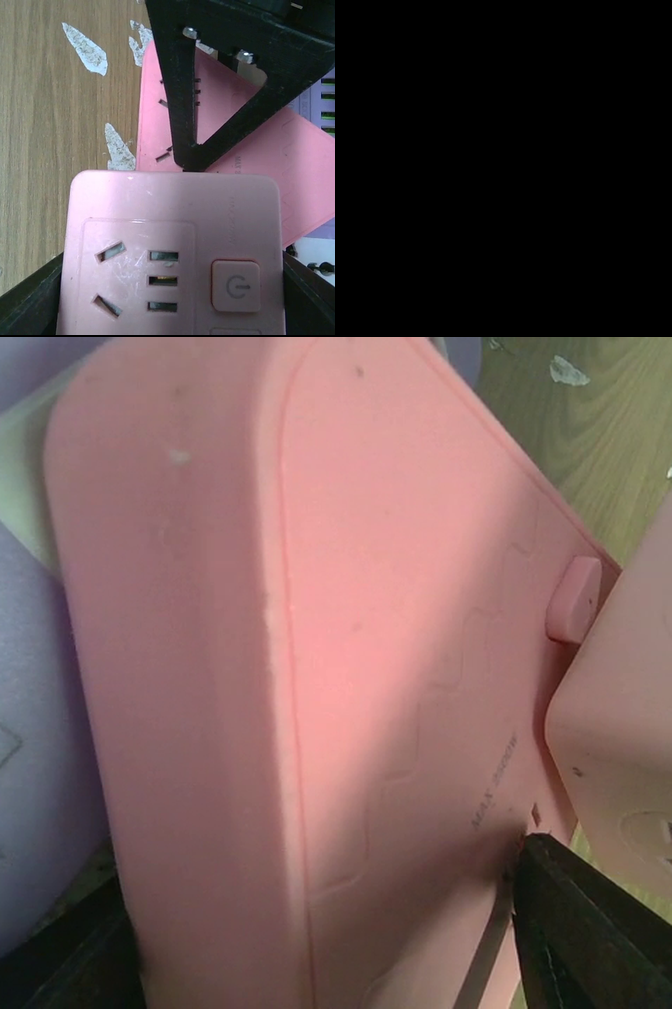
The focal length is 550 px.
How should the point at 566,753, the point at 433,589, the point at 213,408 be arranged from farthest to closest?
the point at 566,753, the point at 433,589, the point at 213,408

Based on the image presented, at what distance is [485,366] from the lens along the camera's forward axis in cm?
16.6

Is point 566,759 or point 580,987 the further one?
point 566,759

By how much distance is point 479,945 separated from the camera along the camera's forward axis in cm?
8.8

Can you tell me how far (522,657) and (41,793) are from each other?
2.86 inches

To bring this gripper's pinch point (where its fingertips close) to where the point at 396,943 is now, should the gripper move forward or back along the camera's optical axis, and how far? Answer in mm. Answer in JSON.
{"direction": "back", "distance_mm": 25}

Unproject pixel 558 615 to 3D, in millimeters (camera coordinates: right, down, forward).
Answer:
(39, -10, 96)

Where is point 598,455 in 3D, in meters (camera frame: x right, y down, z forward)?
(0.093, -0.077, 0.193)

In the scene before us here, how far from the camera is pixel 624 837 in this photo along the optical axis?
0.326ft

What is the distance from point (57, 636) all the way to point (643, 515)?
211mm

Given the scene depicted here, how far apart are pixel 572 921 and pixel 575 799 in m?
0.036

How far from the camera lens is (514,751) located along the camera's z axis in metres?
0.091

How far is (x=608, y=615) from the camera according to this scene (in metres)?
0.096

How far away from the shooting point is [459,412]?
0.068m

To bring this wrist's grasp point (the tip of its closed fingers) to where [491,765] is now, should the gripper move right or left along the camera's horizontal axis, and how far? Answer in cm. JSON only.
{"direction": "right", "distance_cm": 2.2}

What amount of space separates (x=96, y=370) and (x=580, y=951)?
0.278 feet

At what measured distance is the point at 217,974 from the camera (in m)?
0.060

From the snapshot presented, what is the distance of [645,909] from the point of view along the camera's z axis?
0.216 ft

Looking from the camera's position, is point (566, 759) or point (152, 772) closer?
point (152, 772)

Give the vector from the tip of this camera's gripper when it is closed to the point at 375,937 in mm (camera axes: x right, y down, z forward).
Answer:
(2, -3, -29)

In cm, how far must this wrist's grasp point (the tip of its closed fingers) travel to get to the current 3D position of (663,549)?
8.1

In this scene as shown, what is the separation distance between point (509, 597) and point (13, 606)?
0.067 m

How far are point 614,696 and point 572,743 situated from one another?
11 mm

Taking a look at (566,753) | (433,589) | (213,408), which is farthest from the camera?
(566,753)

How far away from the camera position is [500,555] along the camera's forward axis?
0.081 m

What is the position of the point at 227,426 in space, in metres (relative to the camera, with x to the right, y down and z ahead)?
(-0.009, -0.021, 0.046)

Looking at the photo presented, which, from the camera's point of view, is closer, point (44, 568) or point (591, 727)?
point (44, 568)
